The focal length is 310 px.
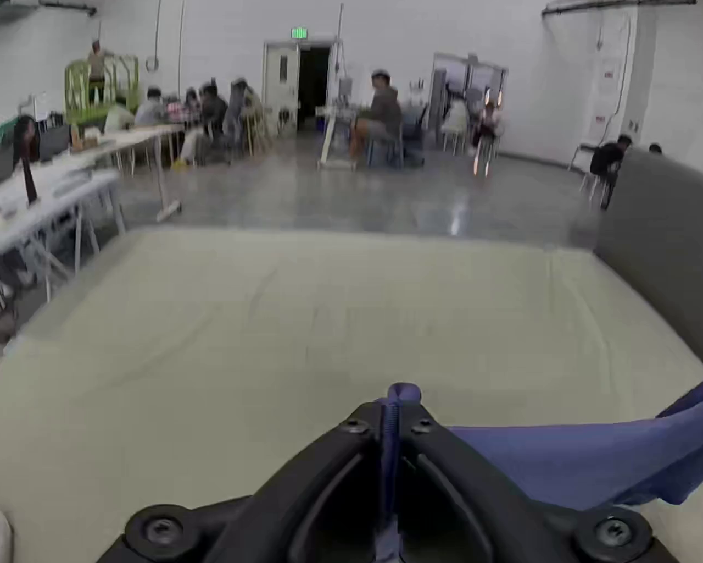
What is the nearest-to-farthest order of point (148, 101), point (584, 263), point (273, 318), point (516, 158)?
point (273, 318)
point (584, 263)
point (148, 101)
point (516, 158)

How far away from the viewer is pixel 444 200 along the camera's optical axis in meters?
3.13

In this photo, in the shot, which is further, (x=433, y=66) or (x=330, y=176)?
(x=433, y=66)

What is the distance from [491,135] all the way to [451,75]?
1.55 metres

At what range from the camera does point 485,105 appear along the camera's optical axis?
5.54m

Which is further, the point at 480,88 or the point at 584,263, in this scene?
the point at 480,88

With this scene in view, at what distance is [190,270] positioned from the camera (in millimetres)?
851

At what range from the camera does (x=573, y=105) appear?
532.5 centimetres

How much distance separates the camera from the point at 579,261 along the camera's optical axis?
100.5cm

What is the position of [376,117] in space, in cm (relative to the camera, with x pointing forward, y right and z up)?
(342.3, 26.7, 197.3)

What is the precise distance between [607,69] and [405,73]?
4.87m

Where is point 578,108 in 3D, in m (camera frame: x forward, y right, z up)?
(5.337, 5.314, 4.142)

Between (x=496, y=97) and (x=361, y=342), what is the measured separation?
705.5 centimetres

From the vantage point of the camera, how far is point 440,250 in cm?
102.2

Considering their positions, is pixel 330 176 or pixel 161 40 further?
pixel 161 40

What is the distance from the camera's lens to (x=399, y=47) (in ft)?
16.48

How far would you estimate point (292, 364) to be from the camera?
0.59 metres

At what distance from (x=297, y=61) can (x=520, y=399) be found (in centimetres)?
676.3

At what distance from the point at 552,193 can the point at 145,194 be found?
5.43 m

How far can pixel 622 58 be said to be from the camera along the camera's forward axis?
3.80 metres

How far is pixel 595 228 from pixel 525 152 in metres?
4.21

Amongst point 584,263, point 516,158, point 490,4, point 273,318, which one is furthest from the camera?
point 516,158

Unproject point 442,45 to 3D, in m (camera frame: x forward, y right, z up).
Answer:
(4.954, 1.725, 4.789)
